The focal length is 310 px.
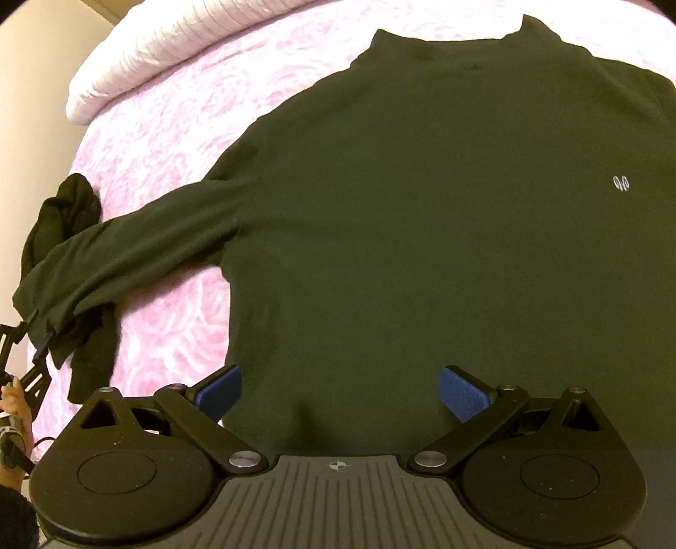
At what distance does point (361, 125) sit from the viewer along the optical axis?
0.741 ft

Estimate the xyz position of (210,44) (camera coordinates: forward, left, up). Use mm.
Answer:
(405, 211, 441)

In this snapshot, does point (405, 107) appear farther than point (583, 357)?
Yes

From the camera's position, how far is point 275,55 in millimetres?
319

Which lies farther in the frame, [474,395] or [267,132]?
[267,132]

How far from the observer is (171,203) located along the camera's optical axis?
259mm

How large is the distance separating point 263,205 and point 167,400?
0.631 feet

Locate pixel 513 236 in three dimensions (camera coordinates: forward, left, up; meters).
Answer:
(0.170, -0.114, 0.034)

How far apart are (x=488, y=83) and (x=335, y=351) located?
248mm

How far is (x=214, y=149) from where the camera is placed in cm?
30.9

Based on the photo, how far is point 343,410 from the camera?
18.6cm

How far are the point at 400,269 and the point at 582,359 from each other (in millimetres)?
127

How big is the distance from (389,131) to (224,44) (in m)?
0.400

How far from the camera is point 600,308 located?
13.6 centimetres

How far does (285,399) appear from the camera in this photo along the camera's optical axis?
0.658 ft

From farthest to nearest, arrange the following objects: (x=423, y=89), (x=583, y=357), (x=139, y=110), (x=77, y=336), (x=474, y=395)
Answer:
(x=139, y=110)
(x=77, y=336)
(x=423, y=89)
(x=583, y=357)
(x=474, y=395)

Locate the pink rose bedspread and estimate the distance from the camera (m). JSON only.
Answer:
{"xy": [169, 118], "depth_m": 0.381}

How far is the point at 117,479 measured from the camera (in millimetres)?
42
